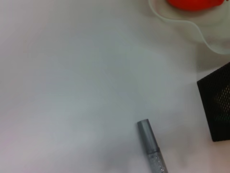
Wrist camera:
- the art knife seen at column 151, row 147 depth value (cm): 21.5
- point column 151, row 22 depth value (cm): 27.3
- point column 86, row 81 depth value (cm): 23.3
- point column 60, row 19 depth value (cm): 24.9
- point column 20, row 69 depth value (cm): 22.4
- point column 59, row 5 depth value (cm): 25.4
